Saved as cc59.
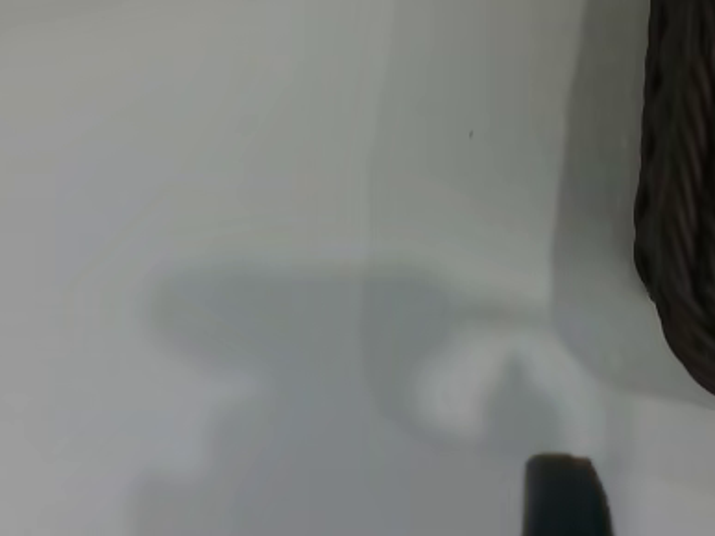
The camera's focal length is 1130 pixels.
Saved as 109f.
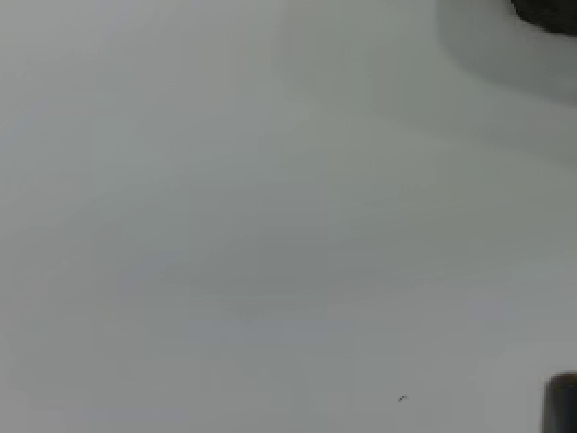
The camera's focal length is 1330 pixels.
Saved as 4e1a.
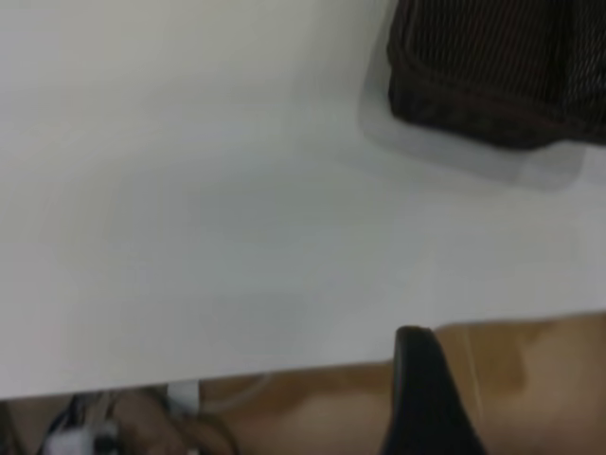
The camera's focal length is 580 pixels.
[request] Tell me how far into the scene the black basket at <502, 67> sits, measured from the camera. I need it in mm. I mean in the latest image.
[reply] 520 millimeters from the camera.
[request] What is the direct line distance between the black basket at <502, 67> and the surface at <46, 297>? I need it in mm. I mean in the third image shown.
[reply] 431 millimeters or so.
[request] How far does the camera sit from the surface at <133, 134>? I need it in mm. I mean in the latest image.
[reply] It's 506 millimeters away.
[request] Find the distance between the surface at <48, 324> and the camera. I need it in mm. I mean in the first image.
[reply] The camera is 381 millimeters from the surface at <48, 324>.
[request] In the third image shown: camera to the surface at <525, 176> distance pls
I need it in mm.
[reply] The depth is 514 millimeters.
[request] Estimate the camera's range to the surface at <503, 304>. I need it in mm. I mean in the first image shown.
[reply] Looks like 381 millimeters.
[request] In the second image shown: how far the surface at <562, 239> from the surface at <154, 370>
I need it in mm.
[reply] That's roughly 160 millimeters.
